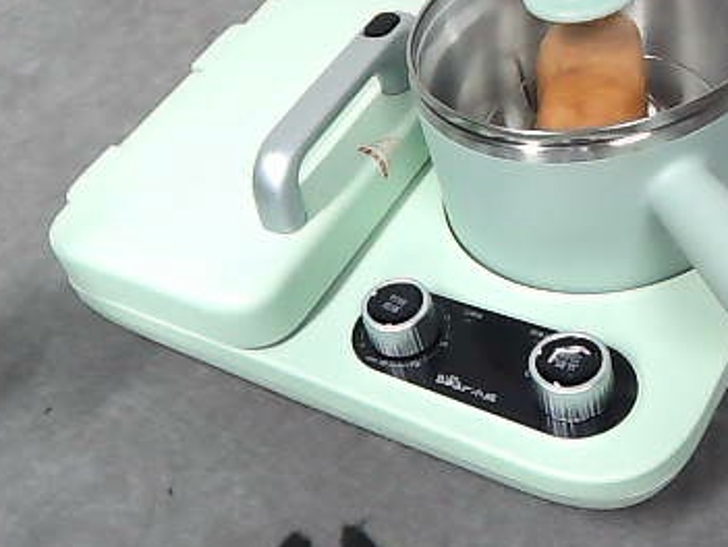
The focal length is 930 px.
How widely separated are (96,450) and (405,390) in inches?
7.67

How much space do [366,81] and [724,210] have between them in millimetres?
189

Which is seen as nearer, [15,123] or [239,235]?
[239,235]

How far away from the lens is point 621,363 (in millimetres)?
396

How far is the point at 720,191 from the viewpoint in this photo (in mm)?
366

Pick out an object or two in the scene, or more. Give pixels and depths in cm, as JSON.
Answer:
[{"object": "orange-brown potato", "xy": [592, 73], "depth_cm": 40.5}]

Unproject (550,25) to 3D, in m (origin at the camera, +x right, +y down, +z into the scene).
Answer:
(0.081, -0.107, 0.420)

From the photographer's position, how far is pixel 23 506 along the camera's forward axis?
49.2cm

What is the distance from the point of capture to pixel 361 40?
1.592ft

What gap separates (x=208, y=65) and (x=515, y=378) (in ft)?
0.96

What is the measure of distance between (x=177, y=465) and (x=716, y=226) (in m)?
0.29

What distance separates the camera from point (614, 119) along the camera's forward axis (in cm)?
40.6

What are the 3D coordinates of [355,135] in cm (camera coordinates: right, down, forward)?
(-0.4, -6.9, 47.6)

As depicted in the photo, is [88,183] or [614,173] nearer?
[614,173]

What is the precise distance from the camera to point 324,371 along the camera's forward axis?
0.44 meters

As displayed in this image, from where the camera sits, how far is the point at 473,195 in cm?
41.3

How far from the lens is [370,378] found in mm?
426
